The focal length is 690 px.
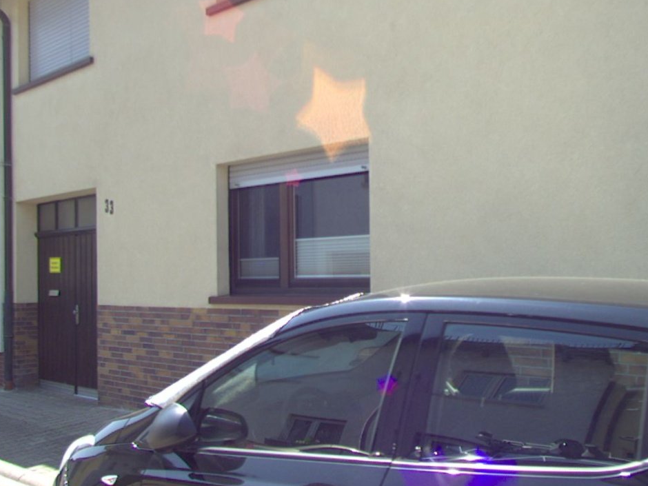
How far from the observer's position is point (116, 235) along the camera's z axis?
7955mm

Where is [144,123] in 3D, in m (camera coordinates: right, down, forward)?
(-1.96, -1.27, 7.63)

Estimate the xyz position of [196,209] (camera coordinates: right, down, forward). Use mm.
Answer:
(-1285, -328, 6979)

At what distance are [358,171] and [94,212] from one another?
4.30 metres

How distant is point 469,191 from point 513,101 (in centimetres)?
66

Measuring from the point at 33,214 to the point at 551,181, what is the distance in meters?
7.74

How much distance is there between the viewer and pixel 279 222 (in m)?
6.36

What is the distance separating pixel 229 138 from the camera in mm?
6647

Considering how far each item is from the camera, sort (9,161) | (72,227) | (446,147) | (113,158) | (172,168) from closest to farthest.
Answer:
1. (446,147)
2. (172,168)
3. (113,158)
4. (9,161)
5. (72,227)

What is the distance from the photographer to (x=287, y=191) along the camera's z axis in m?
6.39

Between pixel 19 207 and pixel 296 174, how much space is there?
5.34m

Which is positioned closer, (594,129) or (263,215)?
(594,129)

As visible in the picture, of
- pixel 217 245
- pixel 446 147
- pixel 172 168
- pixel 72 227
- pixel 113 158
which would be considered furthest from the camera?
pixel 72 227

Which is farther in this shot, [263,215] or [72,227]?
[72,227]

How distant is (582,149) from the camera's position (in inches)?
173

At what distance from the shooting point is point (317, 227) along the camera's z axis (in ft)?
32.4

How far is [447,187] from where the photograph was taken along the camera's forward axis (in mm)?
5025

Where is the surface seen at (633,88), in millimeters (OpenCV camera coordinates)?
(1888, -914, 4202)

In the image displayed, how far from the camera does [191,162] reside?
7001mm

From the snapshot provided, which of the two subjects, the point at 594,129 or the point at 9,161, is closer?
the point at 594,129

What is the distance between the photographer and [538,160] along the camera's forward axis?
15.0ft

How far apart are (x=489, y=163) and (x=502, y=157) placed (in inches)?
3.9

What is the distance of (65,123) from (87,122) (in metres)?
0.56
